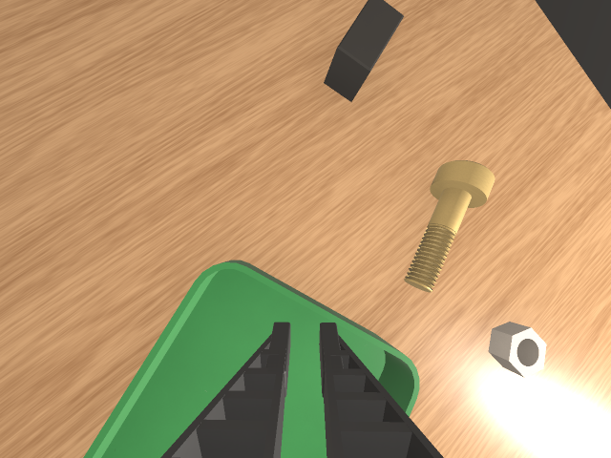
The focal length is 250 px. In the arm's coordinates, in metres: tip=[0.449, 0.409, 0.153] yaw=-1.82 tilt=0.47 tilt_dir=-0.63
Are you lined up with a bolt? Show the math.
Bolt: pixel (448, 217)
Spot straight below the gripper: (286, 299)
Error right in the picture ~ 0.109 m
Error up in the picture ~ 0.059 m
Picture right, in the arm's axes = (cos(yaw), sin(yaw)) = (cos(-1.82), sin(-1.82)) = (-0.247, -0.969)
Picture up, in the arm's axes = (-sin(yaw), cos(yaw)) = (0.969, -0.247)
Move = error right * picture right + error up * picture up = 0.109 * (-0.247, -0.969) + 0.059 * (0.969, -0.247) = (0.030, -0.120) m
Goal = tip + move = (0.449, 0.409) + (0.030, -0.120) = (0.479, 0.289) m
Distance to move = sqrt(0.030**2 + (-0.120)**2) = 0.124 m
Lined up (within 0.02 m)? 0.124 >= 0.02, so no
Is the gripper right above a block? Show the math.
Block: pixel (362, 48)
Spot straight below the gripper: (286, 299)
Error right in the picture ~ 0.042 m
Error up in the picture ~ 0.167 m
Picture right, in the arm's axes = (cos(yaw), sin(yaw)) = (cos(-1.82), sin(-1.82)) = (-0.247, -0.969)
Picture up, in the arm's axes = (-sin(yaw), cos(yaw)) = (0.969, -0.247)
Move = error right * picture right + error up * picture up = 0.042 * (-0.247, -0.969) + 0.167 * (0.969, -0.247) = (0.151, -0.082) m
Goal = tip + move = (0.449, 0.409) + (0.151, -0.082) = (0.600, 0.327) m
Distance to move = sqrt(0.151**2 + (-0.082)**2) = 0.172 m
Lined up (within 0.02 m)? 0.172 >= 0.02, so no
